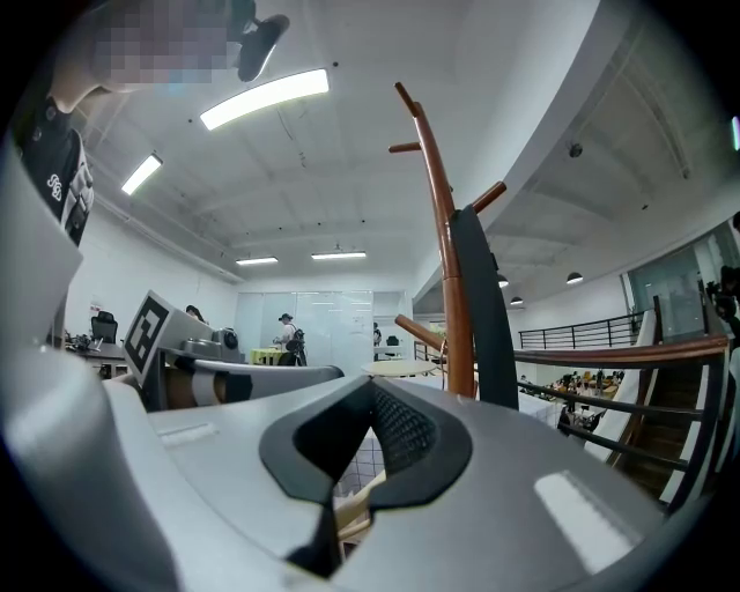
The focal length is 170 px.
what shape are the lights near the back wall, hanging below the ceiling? they're long, thin rectangles.
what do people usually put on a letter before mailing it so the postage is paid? a stamp
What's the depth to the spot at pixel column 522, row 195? 2.30 m
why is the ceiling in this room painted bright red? the ceiling isn't red, it's white.
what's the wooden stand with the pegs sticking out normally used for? it's normally used for hanging up coats, hats or bags.
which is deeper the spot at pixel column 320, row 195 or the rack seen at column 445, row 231 The spot at pixel column 320, row 195
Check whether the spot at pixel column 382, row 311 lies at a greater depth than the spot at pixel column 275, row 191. Yes
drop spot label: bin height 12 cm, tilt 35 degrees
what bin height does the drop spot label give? the label gives a bin height of 12 cm.
